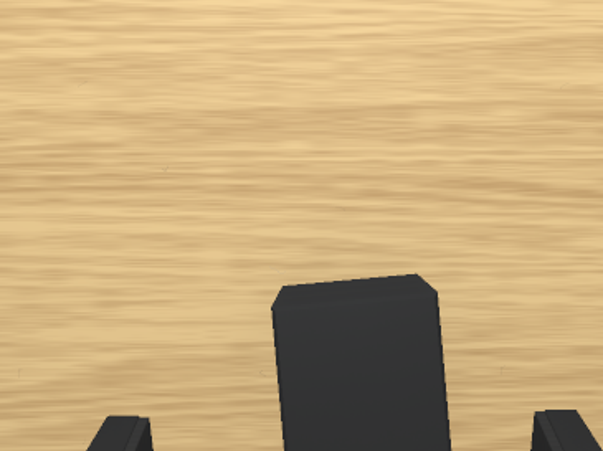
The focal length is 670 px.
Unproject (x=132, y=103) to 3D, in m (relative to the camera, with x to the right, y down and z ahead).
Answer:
(-0.059, -0.043, 0.239)

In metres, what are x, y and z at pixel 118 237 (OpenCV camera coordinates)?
(-0.065, 0.004, 0.241)

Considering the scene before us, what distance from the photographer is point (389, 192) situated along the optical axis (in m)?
0.236

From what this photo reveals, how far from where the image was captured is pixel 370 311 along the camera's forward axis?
190 millimetres

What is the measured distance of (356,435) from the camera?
7.55 inches

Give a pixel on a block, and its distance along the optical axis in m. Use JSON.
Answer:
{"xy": [360, 374], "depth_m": 0.191}

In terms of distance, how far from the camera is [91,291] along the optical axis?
242 millimetres

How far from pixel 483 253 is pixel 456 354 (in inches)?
1.47

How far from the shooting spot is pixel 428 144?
9.24 inches

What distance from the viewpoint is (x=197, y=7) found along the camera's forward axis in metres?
0.236

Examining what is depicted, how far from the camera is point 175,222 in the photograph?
9.45 inches

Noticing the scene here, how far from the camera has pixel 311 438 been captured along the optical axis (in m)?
0.192
